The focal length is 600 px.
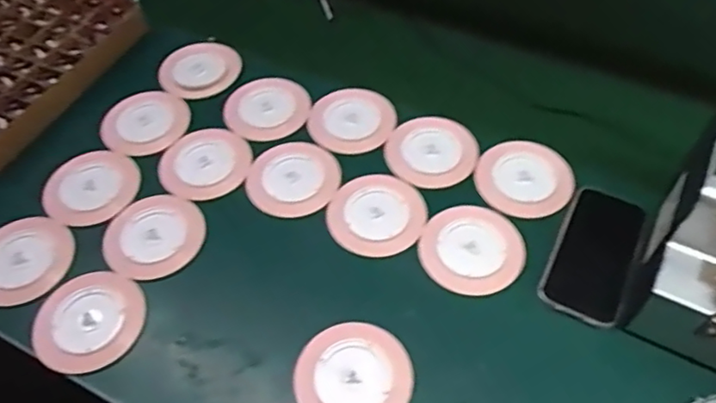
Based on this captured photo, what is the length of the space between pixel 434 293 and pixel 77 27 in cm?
58.6

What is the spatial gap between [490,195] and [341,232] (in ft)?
0.542

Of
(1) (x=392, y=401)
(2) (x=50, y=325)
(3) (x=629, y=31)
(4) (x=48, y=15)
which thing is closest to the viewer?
(1) (x=392, y=401)

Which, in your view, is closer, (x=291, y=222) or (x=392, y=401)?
(x=392, y=401)

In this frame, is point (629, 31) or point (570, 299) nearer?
point (570, 299)

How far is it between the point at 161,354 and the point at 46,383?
3.97 inches

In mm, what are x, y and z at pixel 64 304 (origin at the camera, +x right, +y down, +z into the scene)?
(-288, 101, 591)

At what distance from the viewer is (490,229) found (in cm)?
61.4

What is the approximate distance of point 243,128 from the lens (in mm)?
716

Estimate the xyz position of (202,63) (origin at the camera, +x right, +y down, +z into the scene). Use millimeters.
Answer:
(-202, -180, 784)

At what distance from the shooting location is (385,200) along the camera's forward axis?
2.123 ft

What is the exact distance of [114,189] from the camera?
0.674 meters

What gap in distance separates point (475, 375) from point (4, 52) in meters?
0.684

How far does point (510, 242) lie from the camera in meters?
0.603

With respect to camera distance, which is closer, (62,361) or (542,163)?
(62,361)

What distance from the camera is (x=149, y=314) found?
0.591 metres

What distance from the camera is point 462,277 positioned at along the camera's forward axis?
59.2 centimetres

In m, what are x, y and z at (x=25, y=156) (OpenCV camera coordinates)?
(-0.381, -0.052, 0.690)

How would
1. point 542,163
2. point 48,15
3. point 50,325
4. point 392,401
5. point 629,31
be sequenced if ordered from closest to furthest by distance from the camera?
point 392,401 < point 50,325 < point 542,163 < point 48,15 < point 629,31

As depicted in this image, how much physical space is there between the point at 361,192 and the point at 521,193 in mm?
171

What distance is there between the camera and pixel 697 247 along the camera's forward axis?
1.642 ft

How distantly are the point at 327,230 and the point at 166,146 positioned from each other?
229 mm

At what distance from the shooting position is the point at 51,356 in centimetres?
56.4
